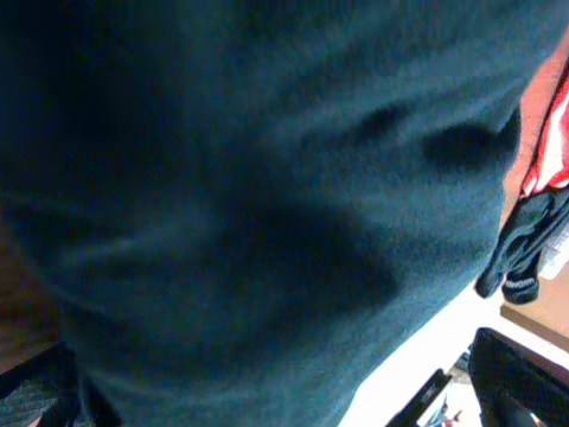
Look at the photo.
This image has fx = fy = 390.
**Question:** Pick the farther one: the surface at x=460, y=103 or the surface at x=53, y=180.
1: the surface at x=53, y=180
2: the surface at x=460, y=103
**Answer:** 2: the surface at x=460, y=103

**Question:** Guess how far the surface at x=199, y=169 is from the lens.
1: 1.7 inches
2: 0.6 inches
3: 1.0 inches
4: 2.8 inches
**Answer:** 4: 2.8 inches

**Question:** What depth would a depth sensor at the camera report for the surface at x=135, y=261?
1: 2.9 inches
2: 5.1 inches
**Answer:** 1: 2.9 inches

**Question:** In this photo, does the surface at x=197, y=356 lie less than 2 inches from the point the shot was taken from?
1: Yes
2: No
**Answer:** 2: No

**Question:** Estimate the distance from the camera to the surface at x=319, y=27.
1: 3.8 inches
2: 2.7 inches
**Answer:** 2: 2.7 inches

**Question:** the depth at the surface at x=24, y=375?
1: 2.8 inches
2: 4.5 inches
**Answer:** 1: 2.8 inches

